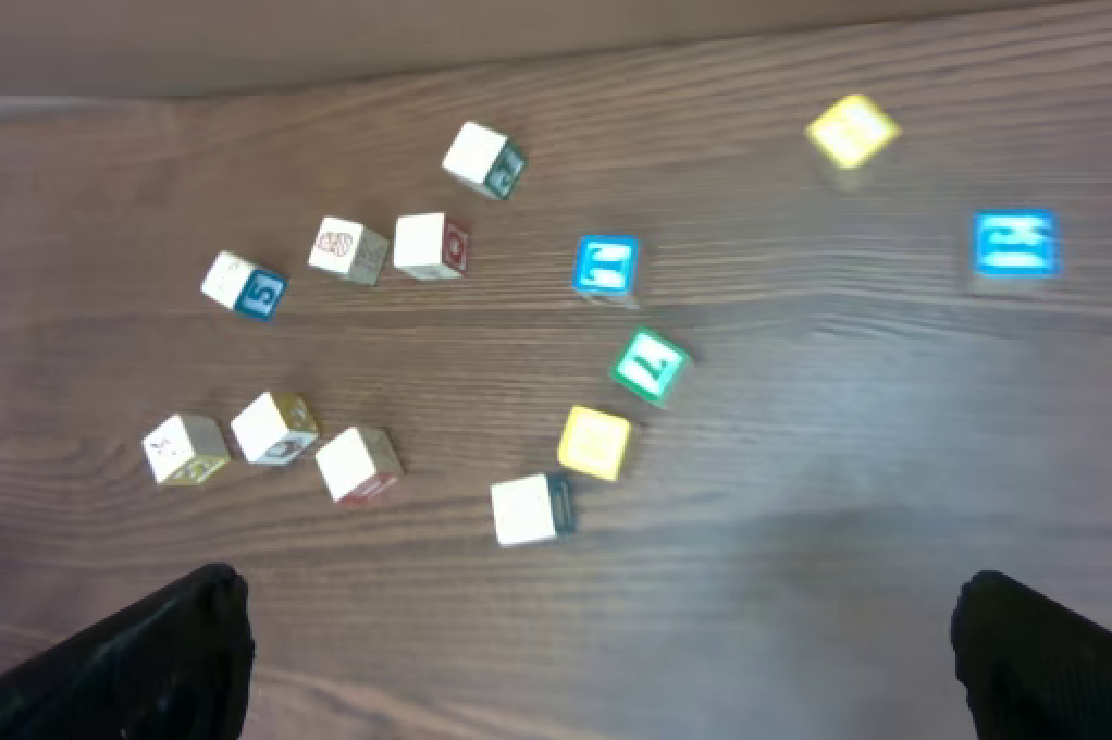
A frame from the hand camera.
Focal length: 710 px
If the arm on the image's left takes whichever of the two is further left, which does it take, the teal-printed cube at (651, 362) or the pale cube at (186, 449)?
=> the pale cube
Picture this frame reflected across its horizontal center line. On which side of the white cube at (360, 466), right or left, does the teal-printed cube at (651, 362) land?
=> right
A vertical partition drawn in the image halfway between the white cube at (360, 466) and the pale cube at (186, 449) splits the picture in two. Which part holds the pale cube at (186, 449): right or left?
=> left
